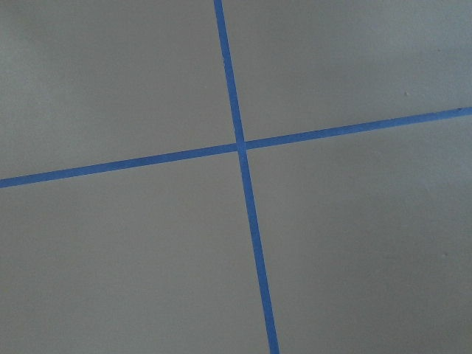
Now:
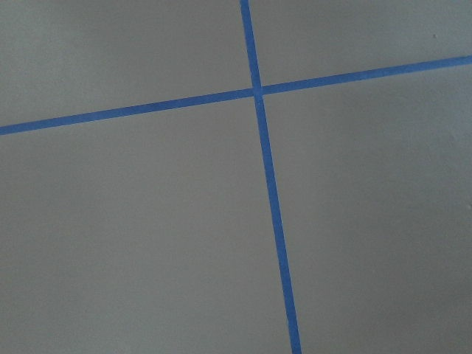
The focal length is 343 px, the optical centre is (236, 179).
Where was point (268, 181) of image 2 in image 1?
[253, 234]
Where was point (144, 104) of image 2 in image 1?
[132, 159]
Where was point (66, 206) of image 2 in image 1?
[52, 261]
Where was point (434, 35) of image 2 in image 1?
[406, 93]
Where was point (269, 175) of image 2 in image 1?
[253, 228]
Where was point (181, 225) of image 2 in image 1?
[168, 278]
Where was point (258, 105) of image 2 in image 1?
[242, 159]
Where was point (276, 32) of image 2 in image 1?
[258, 90]
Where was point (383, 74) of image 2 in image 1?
[359, 129]
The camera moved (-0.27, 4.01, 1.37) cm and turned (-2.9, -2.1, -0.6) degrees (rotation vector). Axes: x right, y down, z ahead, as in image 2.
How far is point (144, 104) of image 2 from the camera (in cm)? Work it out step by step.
Match in image 1: (132, 159)
Lens distortion: small
Without the rotation = (132, 159) rotated by (2.9, 2.1, 0.6) degrees = (145, 141)
Disparity in y = 141 - 104 = 37 px
Pixels from centre = 141 - 179 = -38 px
Depth = (focal length × move down - pixels from centre × move ahead) / disparity = (343 × 4.01 - (-38) × 1.37) / 37 = (1375.43 - (-52.06)) / 37 = 1427.49 / 37 = 38.6 cm
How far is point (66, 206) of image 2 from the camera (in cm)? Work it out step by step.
Match in image 1: (52, 261)
Lens distortion: small
Without the rotation = (52, 261) rotated by (2.9, 2.1, 0.6) degrees = (69, 240)
Disparity in y = 240 - 206 = 34 px
Pixels from centre = 240 - 179 = 61 px
Depth = (focal length × move down - pixels from centre × move ahead) / disparity = (343 × 4.01 - 61 × 1.37) / 34 = (1375.43 - 83.57) / 34 = 1291.86 / 34 = 38.0 cm
